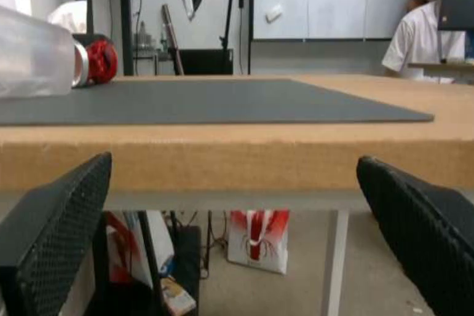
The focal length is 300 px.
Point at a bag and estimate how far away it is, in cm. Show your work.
Location: (259, 233)
Edge pixels: (228, 240), (286, 242)
Size in the image = sqrt((286 - 228)^2 + (242 - 240)^2) = 58 px
True size ≈ 28.6 cm
Depth = focal length * true size / size in the image = 300 * 28.6 / 58 = 147.9 cm
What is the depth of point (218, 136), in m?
0.164
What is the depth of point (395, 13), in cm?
248.5
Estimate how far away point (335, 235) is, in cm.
79.7
